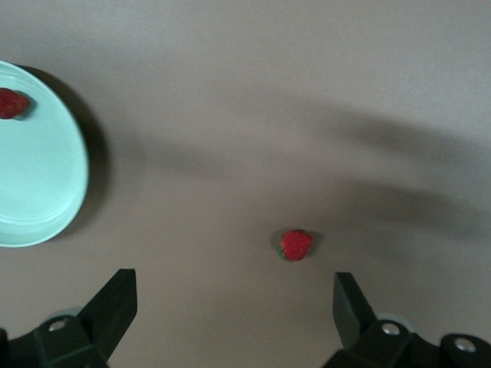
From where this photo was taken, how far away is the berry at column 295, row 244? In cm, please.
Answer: 34.1 centimeters
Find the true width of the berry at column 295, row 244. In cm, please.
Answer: 2.9 centimeters
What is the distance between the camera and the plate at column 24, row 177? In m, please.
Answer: 0.364 meters
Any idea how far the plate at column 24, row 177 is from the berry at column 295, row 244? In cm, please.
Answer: 30.2 centimeters
